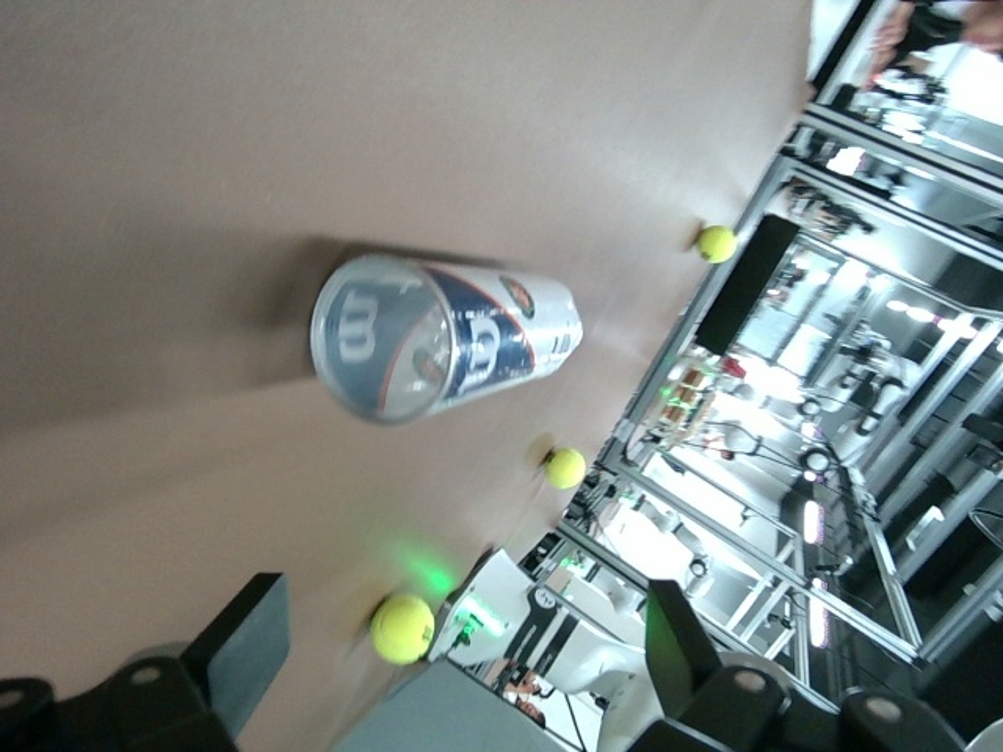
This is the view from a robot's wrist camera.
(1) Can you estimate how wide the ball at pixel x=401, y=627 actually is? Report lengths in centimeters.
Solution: About 6.5 centimeters.
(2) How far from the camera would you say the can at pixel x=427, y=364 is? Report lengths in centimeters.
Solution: About 27.3 centimeters.
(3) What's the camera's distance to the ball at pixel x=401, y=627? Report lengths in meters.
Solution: About 0.624 meters.
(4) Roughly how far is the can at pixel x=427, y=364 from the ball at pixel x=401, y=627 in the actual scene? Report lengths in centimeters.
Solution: About 44.3 centimeters.
